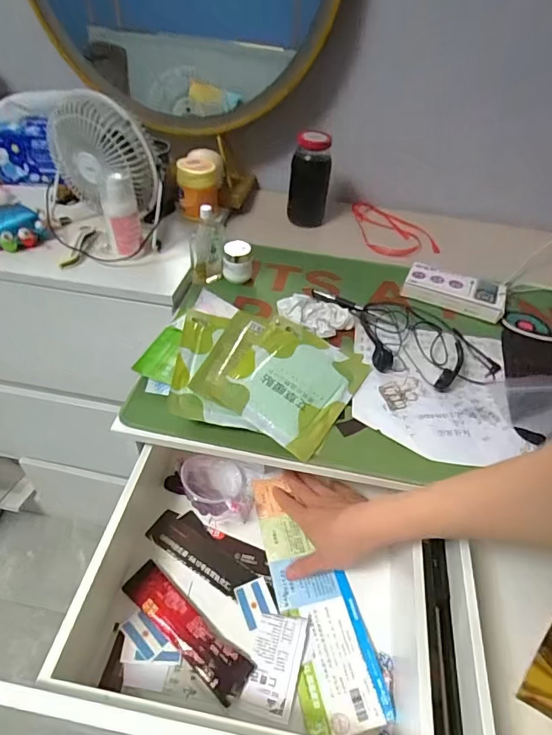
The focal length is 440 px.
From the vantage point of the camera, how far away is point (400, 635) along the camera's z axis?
1.402ft

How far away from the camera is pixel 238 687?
15.31 inches

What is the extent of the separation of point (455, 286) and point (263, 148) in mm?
442

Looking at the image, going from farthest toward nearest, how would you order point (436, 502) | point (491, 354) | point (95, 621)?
point (491, 354)
point (95, 621)
point (436, 502)

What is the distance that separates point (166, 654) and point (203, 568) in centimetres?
8.3

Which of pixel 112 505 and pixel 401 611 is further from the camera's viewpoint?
pixel 112 505

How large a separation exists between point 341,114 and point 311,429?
54.1cm

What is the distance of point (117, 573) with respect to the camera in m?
0.456

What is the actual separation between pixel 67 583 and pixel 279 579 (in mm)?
843

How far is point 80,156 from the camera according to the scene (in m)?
0.605

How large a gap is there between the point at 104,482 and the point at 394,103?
901 millimetres

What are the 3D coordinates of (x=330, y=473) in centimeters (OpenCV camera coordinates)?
(5.3, 10.4, 43.2)

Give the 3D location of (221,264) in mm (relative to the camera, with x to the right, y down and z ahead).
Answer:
(-78, -149, 637)

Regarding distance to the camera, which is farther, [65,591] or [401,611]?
[65,591]

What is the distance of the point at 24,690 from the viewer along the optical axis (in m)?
0.301

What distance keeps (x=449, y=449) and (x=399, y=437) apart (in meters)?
0.051

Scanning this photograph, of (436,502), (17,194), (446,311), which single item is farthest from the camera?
(17,194)

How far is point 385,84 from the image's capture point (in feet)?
2.059

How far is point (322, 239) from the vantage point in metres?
0.794

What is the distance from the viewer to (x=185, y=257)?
630mm

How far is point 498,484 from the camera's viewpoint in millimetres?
314

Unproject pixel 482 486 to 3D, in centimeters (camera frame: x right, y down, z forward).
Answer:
(15.1, 8.7, 32.1)

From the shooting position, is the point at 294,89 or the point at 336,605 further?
the point at 294,89
